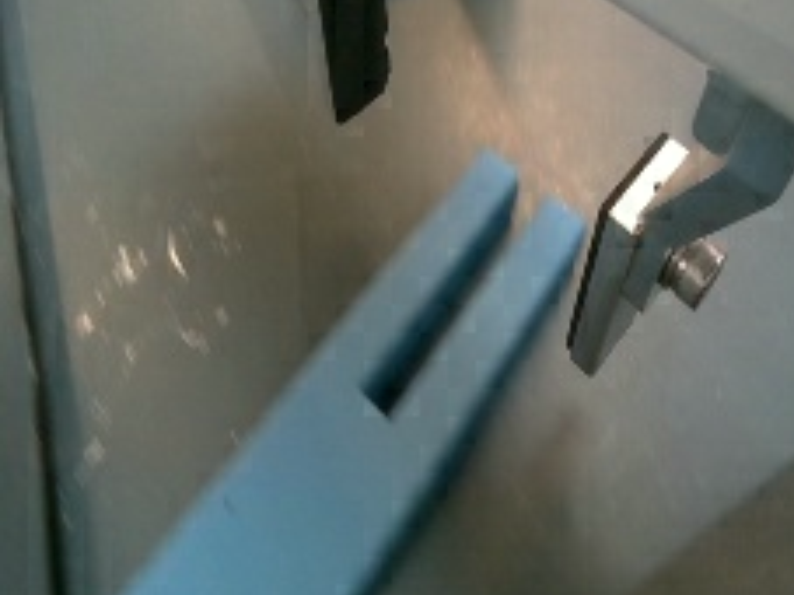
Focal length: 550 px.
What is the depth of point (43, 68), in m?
0.21
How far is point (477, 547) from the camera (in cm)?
13.8
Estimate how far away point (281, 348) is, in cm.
16.2
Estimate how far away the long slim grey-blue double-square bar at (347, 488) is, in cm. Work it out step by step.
Actual size ≈ 4.0 cm
Opposite edges: (265, 421), (403, 534)
Size in the image = √((403 − 265)² + (534 − 421)²) = 178 px
Depth = focal length × actual size / size in the image = 550 × 4.0 / 178 = 12.4 cm
